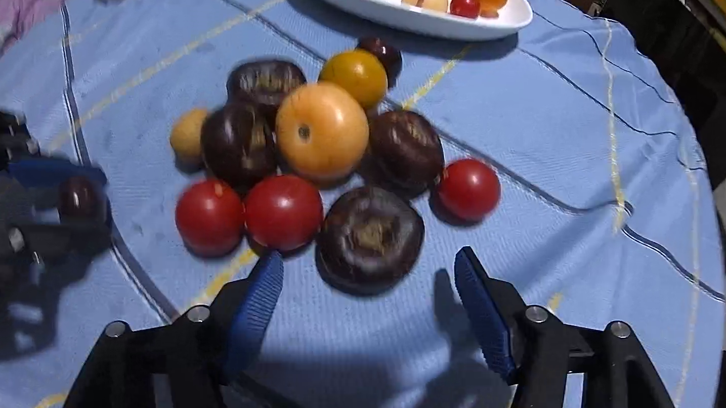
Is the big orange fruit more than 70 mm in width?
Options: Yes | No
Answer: No
